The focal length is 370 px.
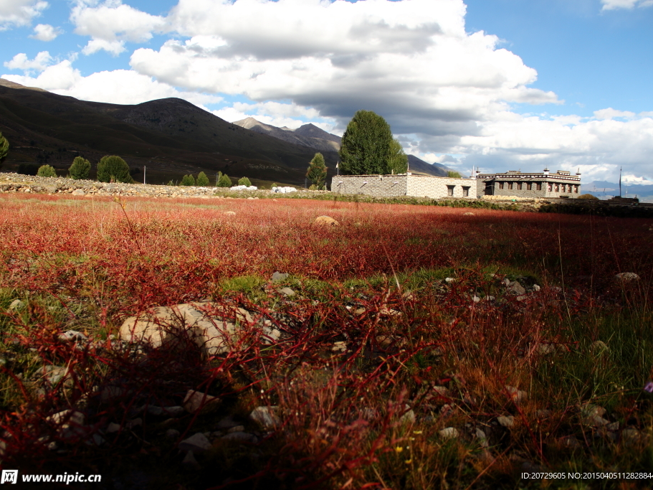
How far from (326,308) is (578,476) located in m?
2.06

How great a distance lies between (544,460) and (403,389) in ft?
2.14

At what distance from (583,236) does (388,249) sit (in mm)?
6123

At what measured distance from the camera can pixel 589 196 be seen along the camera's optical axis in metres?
37.8

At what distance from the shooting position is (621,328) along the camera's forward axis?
3.00 metres

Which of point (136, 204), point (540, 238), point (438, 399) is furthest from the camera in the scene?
point (136, 204)

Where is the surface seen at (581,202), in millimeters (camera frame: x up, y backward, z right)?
(2741, -24720, 16497)

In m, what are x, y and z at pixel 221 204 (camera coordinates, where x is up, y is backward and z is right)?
(1.87, -17.30, -4.89)

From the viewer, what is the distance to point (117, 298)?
3.38 meters

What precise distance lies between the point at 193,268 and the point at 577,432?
3.62m

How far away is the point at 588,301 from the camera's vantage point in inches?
144

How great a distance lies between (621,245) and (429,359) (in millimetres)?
7198

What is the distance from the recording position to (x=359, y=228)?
8727 mm

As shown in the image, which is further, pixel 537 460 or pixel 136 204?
pixel 136 204

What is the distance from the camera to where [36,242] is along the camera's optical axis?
16.8 feet

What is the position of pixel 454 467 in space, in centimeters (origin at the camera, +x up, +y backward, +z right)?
(-97, -166, 56)

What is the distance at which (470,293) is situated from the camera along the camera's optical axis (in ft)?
13.6

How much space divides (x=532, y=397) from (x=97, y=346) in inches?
106

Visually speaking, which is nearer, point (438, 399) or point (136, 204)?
point (438, 399)

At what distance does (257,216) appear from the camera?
10.9 m

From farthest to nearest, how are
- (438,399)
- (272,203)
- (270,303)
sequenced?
(272,203) > (270,303) > (438,399)

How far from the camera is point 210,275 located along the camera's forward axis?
412 centimetres

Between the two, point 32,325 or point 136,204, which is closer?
point 32,325
